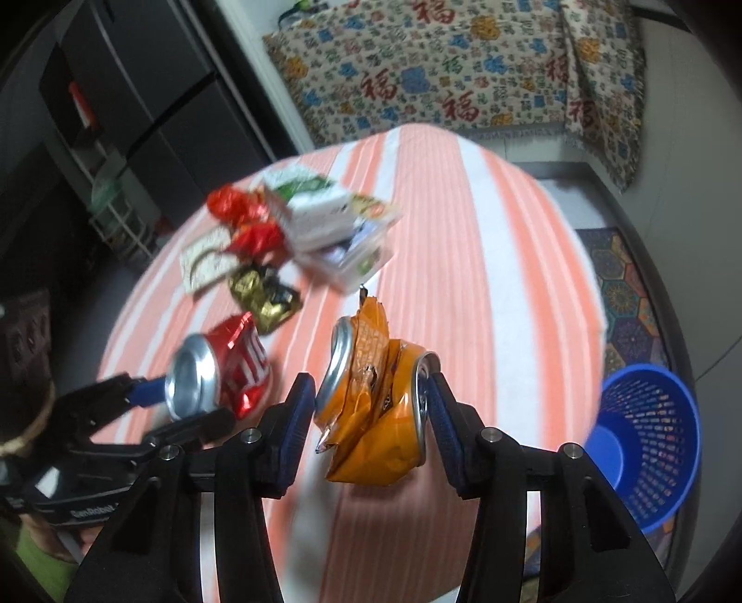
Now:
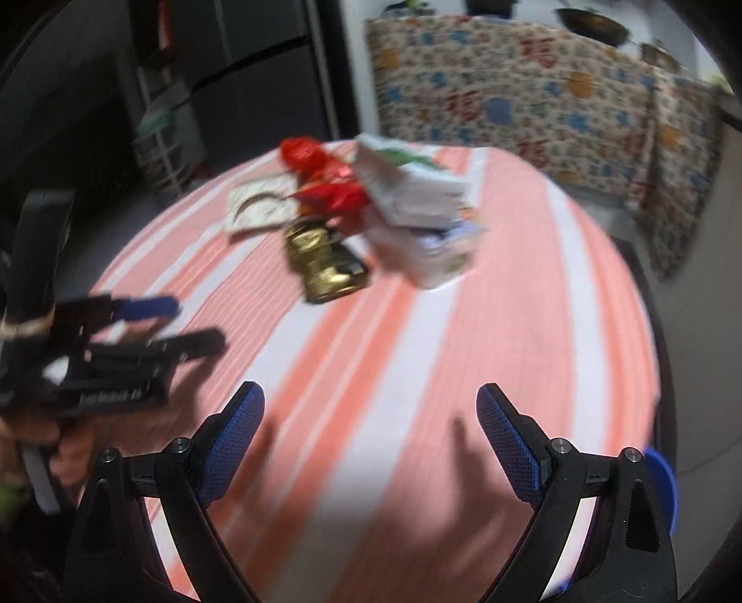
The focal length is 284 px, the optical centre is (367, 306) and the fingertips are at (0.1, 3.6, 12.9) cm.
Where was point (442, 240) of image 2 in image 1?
[348, 249]
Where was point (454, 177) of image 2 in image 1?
[343, 188]
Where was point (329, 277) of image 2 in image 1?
[268, 311]
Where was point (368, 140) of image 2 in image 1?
[268, 179]
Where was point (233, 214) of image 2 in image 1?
[188, 276]
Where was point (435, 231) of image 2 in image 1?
[340, 243]
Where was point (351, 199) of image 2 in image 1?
[270, 237]
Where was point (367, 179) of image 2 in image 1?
[277, 215]
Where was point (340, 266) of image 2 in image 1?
[273, 300]
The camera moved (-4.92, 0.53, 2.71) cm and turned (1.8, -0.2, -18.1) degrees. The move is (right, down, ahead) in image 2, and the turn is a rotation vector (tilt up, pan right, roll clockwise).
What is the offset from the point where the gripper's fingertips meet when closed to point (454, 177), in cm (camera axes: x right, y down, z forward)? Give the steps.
Same point in image 1: (343, 188)
Lens distortion: too large to triangulate
Estimated depth ~ 15.2 cm
Right of the camera ~ 5.2 cm
Down from the camera ~ -7.8 cm
From the fingertips = (right, down, depth) - fingertips = (5.2, -7.8, 15.2) - (0.1, 3.6, 12.9) = (5.1, -11.4, 2.3) cm
Would closing now pinch that exact spot? no
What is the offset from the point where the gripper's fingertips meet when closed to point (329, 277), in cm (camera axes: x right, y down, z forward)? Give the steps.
Same point in image 1: (268, 311)
Lens distortion: too large to triangulate
Estimated depth ~ 18.2 cm
Right of the camera = (x - centre x) * depth / focal length = (329 - 367) * 18.2 / 284 = -2.4 cm
Down from the camera = (y - centre y) * depth / focal length = (277 - 306) * 18.2 / 284 = -1.9 cm
From the fingertips = (right, down, depth) - fingertips = (-2.4, -1.9, 18.2) - (0.1, 3.6, 12.9) = (-2.5, -5.5, 5.3) cm
Would closing now pinch that exact spot? no
